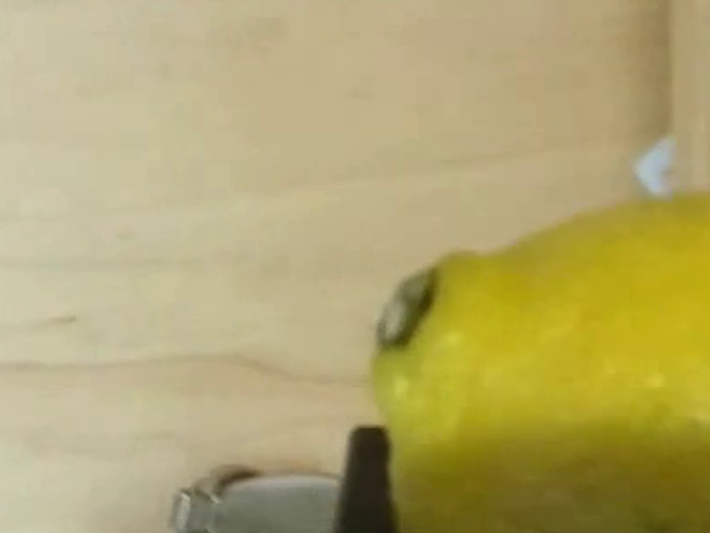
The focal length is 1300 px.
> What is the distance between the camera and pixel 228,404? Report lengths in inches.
approx. 12.9 in
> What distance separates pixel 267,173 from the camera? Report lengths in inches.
approx. 12.2 in
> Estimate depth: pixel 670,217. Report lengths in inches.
approx. 5.4 in
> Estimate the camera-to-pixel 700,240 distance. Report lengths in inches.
approx. 5.2 in
